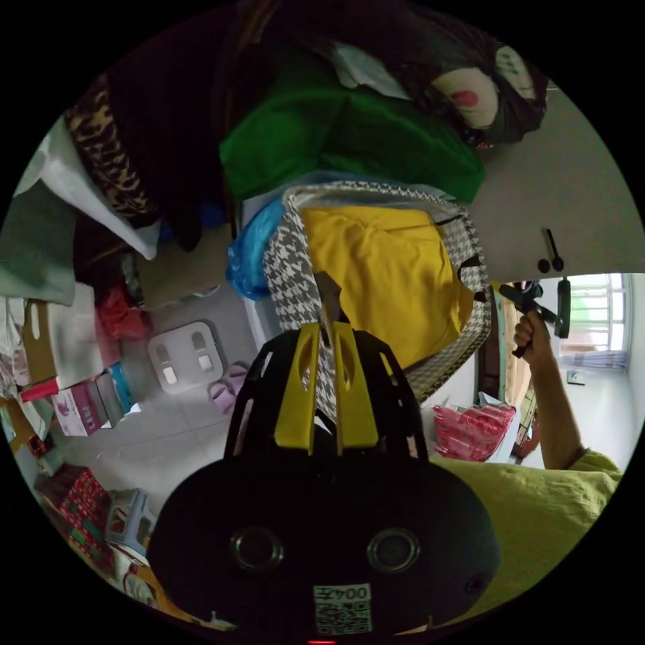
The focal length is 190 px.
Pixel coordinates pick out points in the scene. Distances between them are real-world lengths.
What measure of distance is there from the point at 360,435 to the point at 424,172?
448mm

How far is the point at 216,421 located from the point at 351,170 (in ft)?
3.39

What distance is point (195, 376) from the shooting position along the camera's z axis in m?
0.73

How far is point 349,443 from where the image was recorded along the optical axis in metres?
0.06

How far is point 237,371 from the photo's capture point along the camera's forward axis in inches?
30.95

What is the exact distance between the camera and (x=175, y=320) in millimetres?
693

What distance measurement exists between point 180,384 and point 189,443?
32.5 cm

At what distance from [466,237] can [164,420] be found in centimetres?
136.1

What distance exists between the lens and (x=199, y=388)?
2.424 ft

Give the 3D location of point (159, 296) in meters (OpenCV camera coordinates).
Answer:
(-0.568, -0.113, 0.497)

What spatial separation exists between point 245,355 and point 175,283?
0.43 m

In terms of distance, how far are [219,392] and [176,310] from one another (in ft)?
1.37

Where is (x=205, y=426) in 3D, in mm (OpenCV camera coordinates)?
(-580, 468, 743)

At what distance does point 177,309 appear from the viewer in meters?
0.69

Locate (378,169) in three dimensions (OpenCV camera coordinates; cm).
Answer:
(8.7, -26.2, 23.9)

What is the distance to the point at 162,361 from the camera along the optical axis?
2.197ft

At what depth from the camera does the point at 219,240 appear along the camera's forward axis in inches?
22.13

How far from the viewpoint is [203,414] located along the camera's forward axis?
2.434 ft
